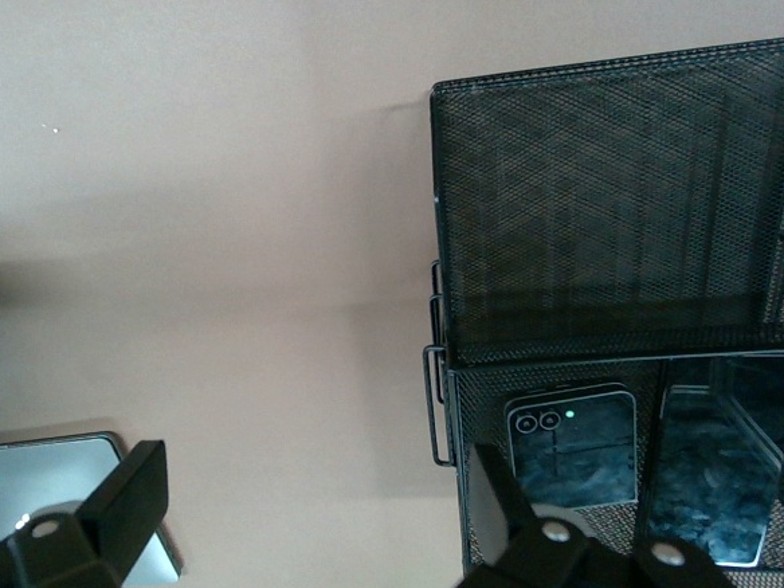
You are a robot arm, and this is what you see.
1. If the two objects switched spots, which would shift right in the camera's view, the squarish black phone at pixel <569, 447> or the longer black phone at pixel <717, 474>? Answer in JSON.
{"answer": "the squarish black phone"}
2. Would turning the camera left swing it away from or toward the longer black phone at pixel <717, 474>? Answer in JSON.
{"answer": "away from"}
